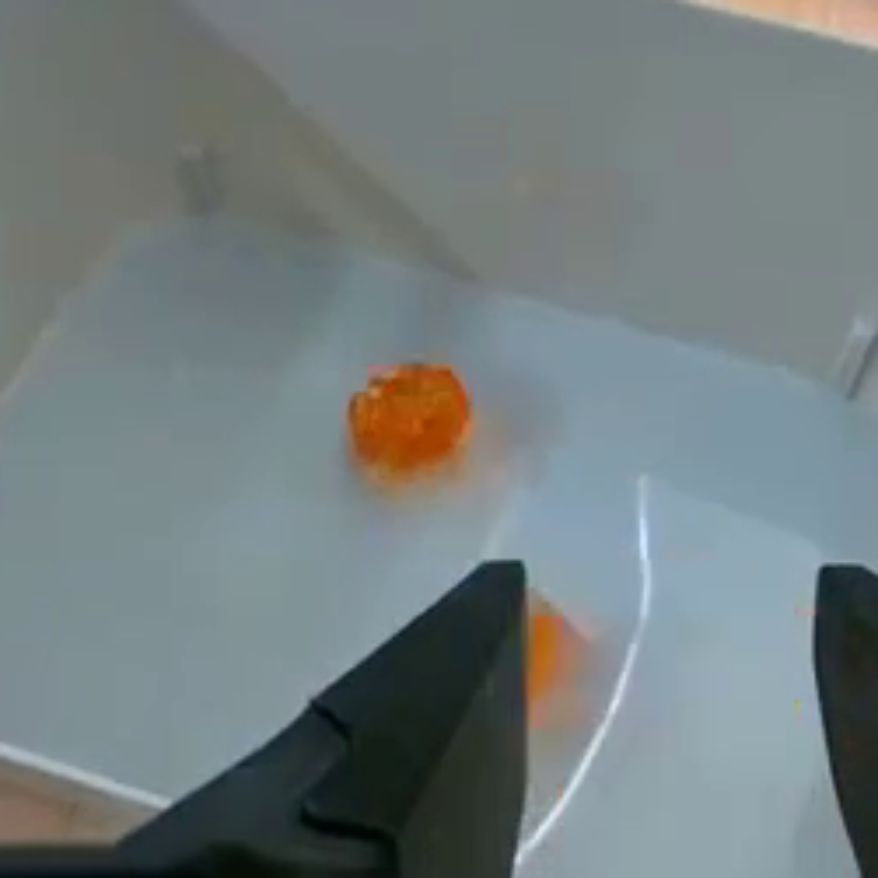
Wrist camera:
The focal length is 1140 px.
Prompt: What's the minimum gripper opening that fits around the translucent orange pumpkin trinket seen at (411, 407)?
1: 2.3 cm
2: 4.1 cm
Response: 1

